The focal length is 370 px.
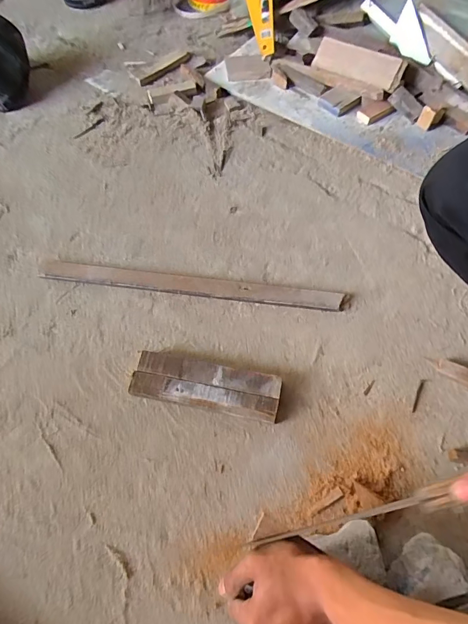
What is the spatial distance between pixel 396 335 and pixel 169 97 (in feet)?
2.180

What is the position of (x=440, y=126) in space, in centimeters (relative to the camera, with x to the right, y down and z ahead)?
(41.2, -37.0, 73.4)

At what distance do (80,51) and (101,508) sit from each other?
1.008m

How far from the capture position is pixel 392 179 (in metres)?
0.699

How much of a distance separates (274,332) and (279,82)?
1.906 ft

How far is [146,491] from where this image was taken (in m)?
0.473

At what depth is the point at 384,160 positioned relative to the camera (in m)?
0.710

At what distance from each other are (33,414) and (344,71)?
2.781ft

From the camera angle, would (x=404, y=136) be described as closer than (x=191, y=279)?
No

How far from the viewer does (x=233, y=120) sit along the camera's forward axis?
77.2 cm

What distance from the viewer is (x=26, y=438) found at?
19.67 inches

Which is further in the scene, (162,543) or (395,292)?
(395,292)

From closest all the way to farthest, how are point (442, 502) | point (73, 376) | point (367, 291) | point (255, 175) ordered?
point (442, 502) → point (73, 376) → point (367, 291) → point (255, 175)

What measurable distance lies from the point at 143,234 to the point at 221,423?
35.0cm

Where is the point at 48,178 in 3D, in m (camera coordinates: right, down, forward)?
(-0.352, -0.252, 0.697)

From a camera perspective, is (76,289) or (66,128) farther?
(66,128)

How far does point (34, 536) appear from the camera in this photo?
0.450m

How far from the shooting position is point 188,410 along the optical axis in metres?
0.514

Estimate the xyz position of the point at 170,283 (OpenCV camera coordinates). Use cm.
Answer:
(-10.2, -4.5, 59.1)

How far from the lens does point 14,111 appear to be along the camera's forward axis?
78.7 cm

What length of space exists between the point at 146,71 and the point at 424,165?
0.625m

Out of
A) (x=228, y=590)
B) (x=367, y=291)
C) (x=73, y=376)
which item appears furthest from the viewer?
(x=367, y=291)

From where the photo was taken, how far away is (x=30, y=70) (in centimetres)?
79.8
